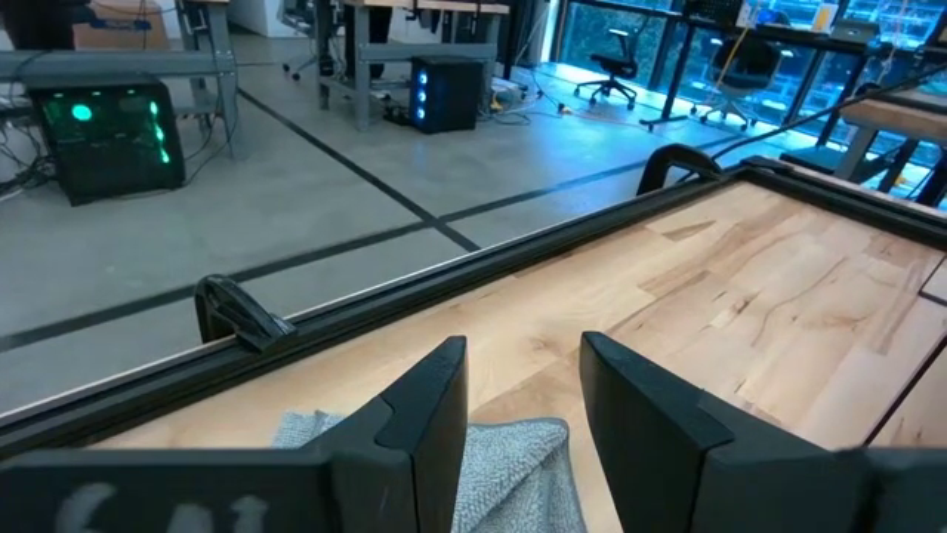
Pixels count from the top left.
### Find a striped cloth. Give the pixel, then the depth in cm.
Striped cloth not found.

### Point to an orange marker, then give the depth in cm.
Not in view.

